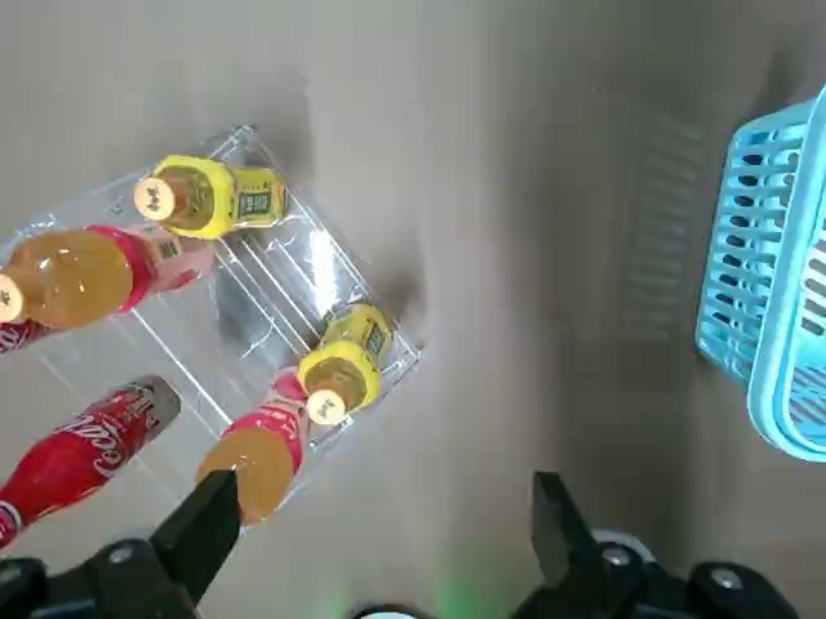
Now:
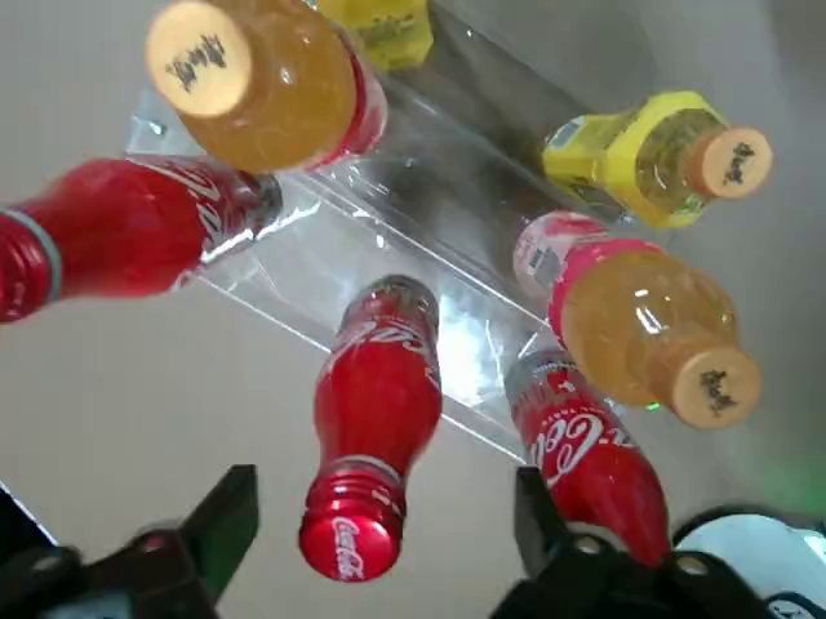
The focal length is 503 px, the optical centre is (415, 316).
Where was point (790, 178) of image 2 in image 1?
[495, 395]
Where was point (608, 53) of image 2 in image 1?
[397, 270]
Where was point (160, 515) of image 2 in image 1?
out of view
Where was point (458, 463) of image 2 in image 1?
hidden
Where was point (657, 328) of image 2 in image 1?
hidden
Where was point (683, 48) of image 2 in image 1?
[446, 287]
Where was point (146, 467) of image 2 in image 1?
out of view
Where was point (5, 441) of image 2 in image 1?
out of view
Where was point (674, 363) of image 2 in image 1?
hidden
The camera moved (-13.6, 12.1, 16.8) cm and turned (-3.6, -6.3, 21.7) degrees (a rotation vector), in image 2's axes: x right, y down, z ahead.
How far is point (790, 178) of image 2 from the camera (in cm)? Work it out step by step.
In image 1: (495, 395)
Lens distortion: small
Corrected for the turn = (495, 395) rotated by (3.6, 6.3, -21.7) degrees = (569, 319)
Shift in x = 569 - 790 = -221 px
Pixels from centre = 569 - 415 = 154 px
Depth = (focal length * move right - pixels from centre * move ahead) / shift = (503 * (-13.6) - 154 * 16.8) / (-221) = (-6840.8 - 2587.2) / (-221) = -9428 / (-221) = 42.7 cm
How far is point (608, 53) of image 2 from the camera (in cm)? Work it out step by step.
In image 1: (397, 270)
Lens distortion: small
Corrected for the turn = (397, 270) rotated by (3.6, 6.3, -21.7) degrees = (429, 238)
Shift in y = 238 - 53 = 185 px
Pixels from centre = 238 - 316 = -78 px
Depth = (focal length * move down - pixels from centre * move ahead) / shift = (503 * 12.1 - (-78) * 16.8) / 185 = (6086.3 - (-1310.4)) / 185 = 7396.7 / 185 = 40.0 cm
